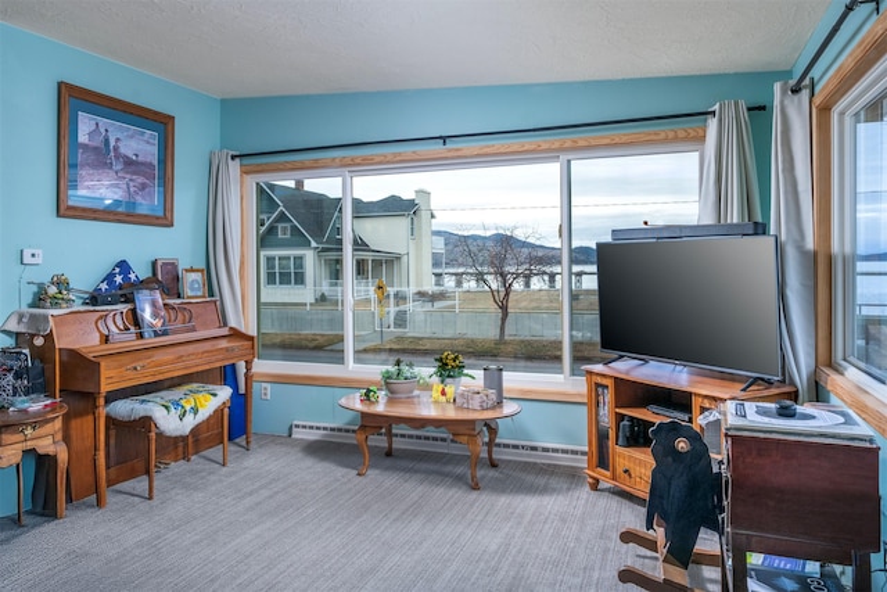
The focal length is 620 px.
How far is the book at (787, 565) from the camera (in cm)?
214.6
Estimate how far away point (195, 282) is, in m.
4.463
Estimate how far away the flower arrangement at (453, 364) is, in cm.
396.3
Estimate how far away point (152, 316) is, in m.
3.836
